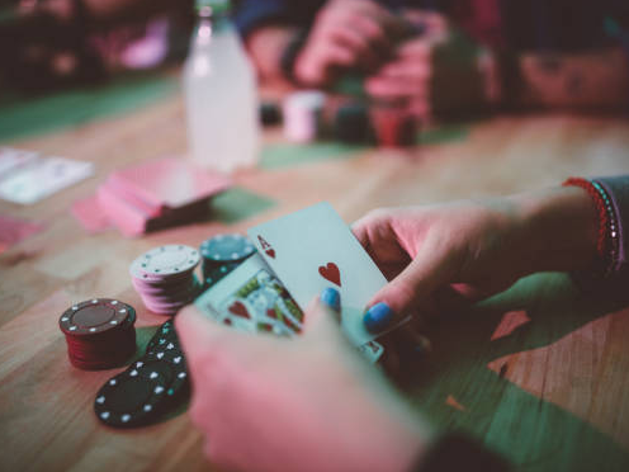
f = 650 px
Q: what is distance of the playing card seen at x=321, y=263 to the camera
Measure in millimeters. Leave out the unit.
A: 340
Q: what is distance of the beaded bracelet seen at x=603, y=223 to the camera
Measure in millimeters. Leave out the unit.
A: 371
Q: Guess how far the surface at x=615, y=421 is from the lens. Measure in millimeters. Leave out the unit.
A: 299
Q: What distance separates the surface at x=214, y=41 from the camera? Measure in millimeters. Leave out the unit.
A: 543
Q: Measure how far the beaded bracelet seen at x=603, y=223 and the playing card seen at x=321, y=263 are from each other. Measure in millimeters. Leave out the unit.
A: 165
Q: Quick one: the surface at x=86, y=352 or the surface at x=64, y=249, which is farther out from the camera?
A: surface at x=64, y=249
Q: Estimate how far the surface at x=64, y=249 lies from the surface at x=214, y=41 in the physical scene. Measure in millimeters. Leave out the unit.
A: 217
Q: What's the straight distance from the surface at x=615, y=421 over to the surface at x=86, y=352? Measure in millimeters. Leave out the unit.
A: 258
